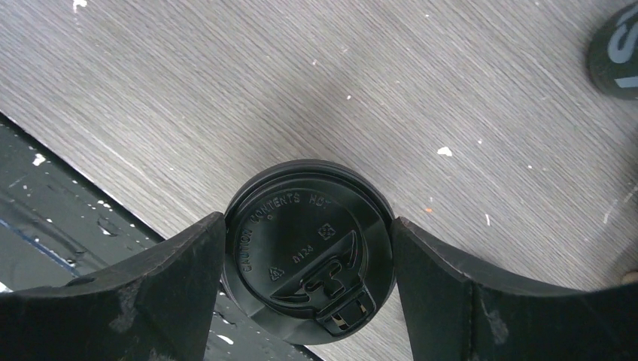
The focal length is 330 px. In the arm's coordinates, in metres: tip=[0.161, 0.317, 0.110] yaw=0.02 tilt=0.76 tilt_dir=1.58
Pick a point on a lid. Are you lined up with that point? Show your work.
Lid: at (308, 280)
Where the gripper would land if it went straight down: (308, 223)
Error right in the picture ≈ 0.000 m
Error up in the picture ≈ -0.025 m
Picture right, in the arm's axes = (cos(yaw), sin(yaw)) = (cos(0.02), sin(0.02)) = (1.000, 0.020)
Picture up, in the arm's axes = (-sin(yaw), cos(yaw)) = (-0.020, 1.000)
Move = error right * picture right + error up * picture up = 0.000 * (1.000, 0.020) + (-0.025) * (-0.020, 1.000) = (0.001, -0.025) m
Target = tip + move = (0.161, 0.317) + (0.001, -0.025) = (0.162, 0.292) m
Length of the move = sqrt(0.001^2 + (-0.025)^2) = 0.025 m
Lined up (within 0.02 m)? 0.025 >= 0.02, so no
